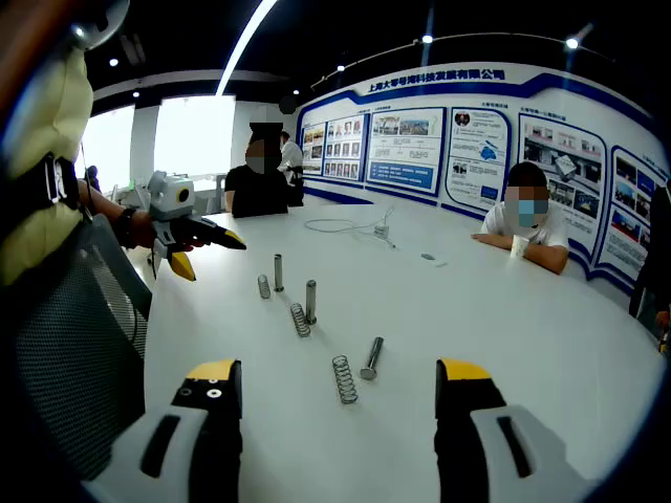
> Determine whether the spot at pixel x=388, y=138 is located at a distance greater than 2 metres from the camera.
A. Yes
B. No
A
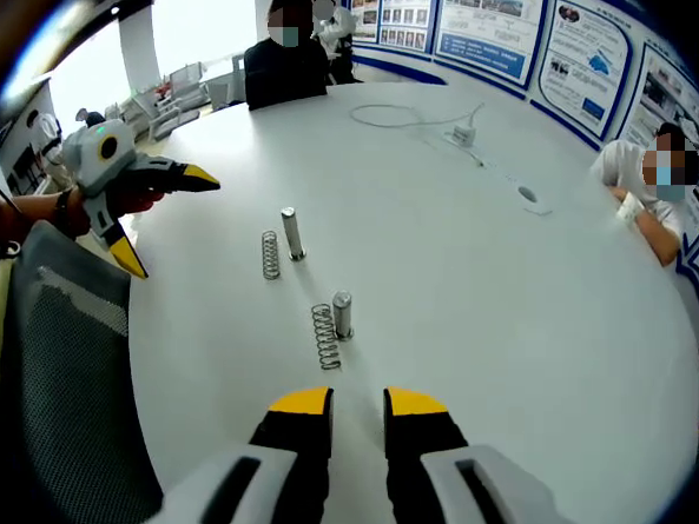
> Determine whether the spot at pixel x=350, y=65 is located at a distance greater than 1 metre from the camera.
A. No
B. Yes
B
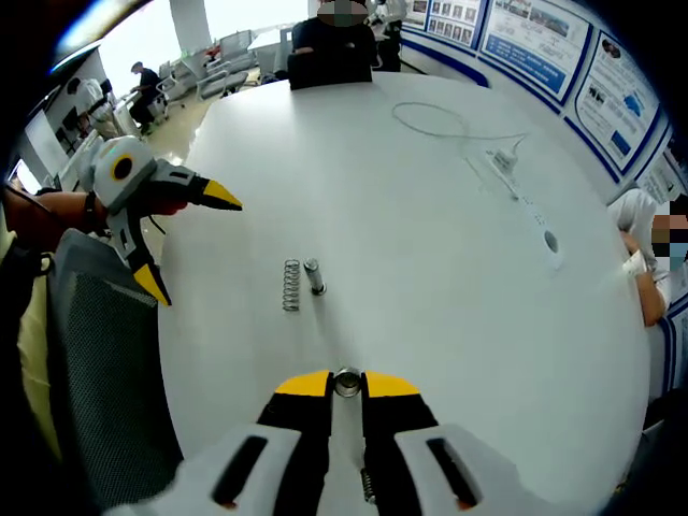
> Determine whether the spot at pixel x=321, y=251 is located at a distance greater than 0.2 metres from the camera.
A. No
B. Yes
B
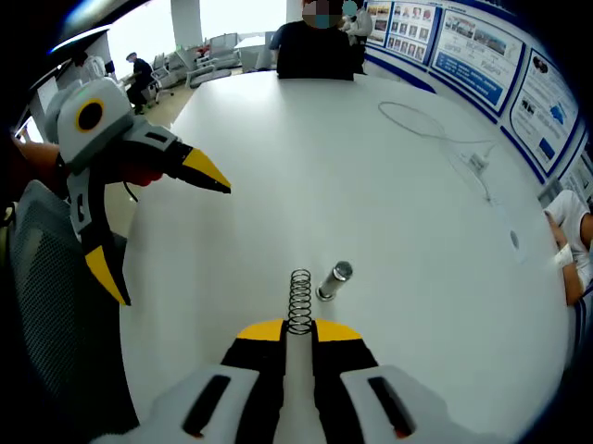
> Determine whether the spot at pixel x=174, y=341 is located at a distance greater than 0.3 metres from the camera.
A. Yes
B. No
B
